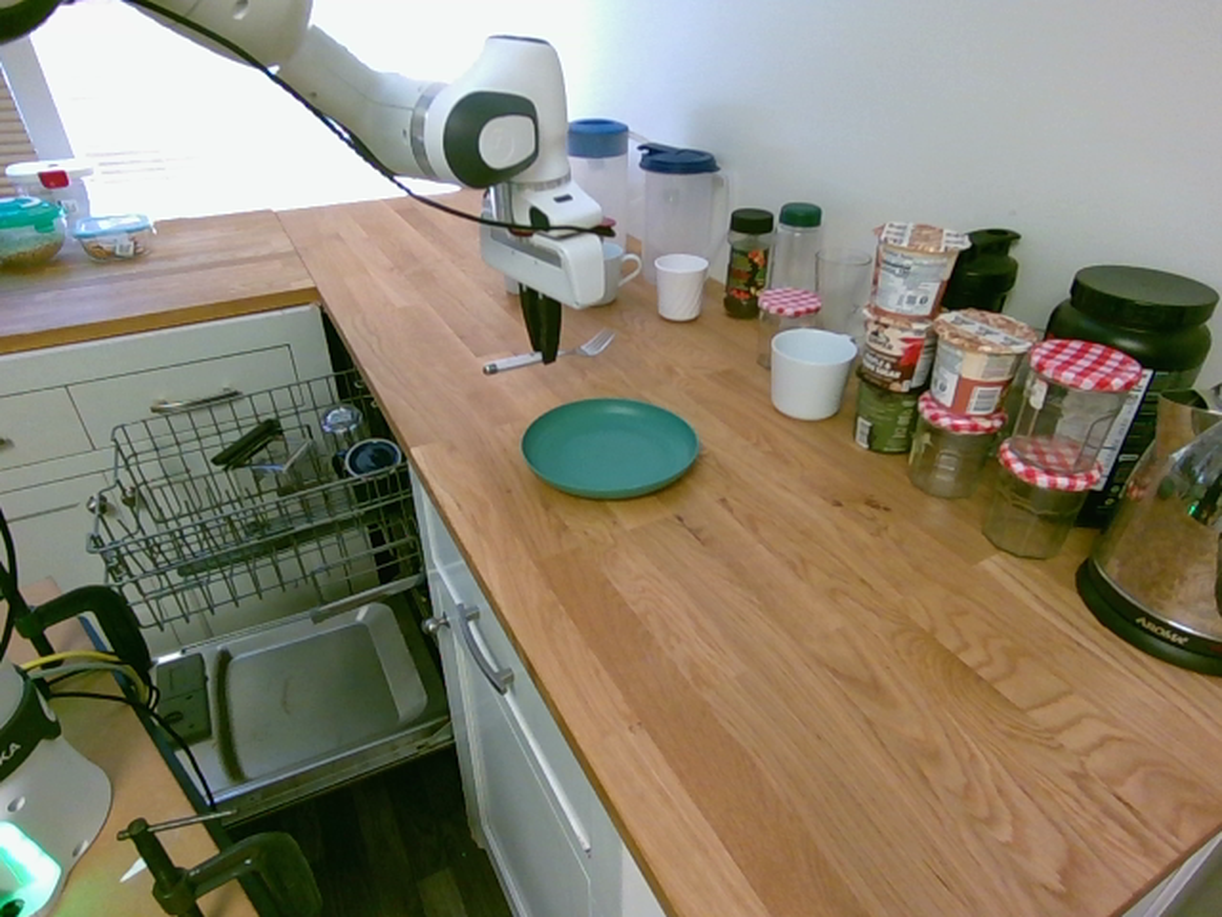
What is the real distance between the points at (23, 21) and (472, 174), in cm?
35.6
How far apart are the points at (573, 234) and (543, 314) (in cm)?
12.2
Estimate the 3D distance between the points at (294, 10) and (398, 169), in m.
0.225
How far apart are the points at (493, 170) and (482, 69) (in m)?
0.089
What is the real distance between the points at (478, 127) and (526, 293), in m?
0.238
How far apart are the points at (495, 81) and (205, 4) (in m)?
0.262
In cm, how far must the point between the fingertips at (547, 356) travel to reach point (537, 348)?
1.7
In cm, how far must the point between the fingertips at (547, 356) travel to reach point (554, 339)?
3.0
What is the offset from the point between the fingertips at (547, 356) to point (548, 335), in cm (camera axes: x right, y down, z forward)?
0.5, -2.1, -3.2
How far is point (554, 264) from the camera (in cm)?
79.3
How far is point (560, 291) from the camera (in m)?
0.803
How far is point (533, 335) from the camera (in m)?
0.902
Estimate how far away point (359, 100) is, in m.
0.701
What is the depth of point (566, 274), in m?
0.773
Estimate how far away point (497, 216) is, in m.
0.800
